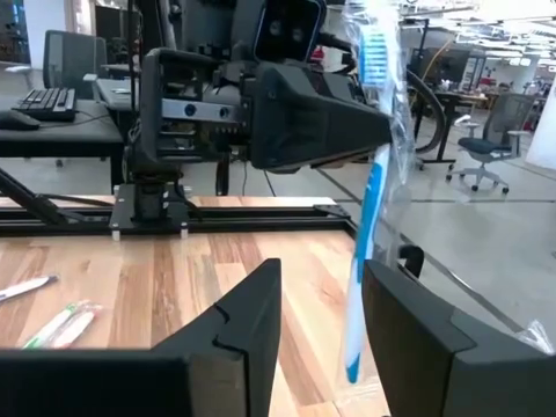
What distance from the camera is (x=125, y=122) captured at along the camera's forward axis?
96.8cm

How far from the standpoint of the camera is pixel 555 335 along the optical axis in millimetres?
1936

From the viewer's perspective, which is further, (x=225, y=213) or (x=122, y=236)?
(x=225, y=213)

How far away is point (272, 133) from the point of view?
215 mm

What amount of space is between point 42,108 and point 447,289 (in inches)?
87.31

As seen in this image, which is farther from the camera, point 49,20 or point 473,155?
point 49,20

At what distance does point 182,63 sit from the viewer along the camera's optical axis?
0.193 metres

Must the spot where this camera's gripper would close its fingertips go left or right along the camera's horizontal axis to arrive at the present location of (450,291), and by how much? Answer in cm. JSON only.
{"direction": "right", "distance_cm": 102.6}

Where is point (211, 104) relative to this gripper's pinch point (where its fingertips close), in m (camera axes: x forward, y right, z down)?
(0.098, -0.049, -0.076)

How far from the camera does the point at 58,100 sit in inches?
44.46

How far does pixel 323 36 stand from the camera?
0.840 ft

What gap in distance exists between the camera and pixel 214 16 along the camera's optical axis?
0.279 meters

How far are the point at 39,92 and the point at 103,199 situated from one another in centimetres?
74.8

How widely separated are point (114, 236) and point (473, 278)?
239.4 cm

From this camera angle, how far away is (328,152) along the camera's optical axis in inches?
7.91

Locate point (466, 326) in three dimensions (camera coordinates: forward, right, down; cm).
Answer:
(6.5, 3.3, 2.1)

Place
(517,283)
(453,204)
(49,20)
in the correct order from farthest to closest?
1. (49,20)
2. (453,204)
3. (517,283)

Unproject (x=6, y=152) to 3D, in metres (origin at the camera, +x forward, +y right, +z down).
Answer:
(0.868, -0.622, -0.129)

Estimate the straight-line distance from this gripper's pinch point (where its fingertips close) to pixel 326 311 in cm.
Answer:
40.7

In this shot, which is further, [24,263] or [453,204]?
[453,204]

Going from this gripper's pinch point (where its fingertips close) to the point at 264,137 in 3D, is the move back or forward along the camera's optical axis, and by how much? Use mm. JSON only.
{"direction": "forward", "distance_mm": 104}

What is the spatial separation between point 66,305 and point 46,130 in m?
0.646

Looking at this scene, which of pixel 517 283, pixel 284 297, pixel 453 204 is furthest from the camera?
pixel 453 204

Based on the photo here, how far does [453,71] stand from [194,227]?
5.200 meters

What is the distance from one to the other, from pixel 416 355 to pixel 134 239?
605 millimetres

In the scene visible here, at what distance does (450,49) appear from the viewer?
4872 mm

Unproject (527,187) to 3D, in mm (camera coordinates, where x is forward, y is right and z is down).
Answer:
(4646, 3156, -271)
